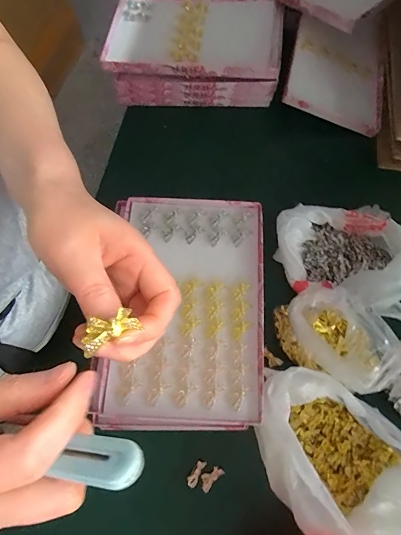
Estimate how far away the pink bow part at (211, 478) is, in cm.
42.4
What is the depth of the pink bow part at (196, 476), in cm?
42.5
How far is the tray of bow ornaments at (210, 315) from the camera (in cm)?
43.7
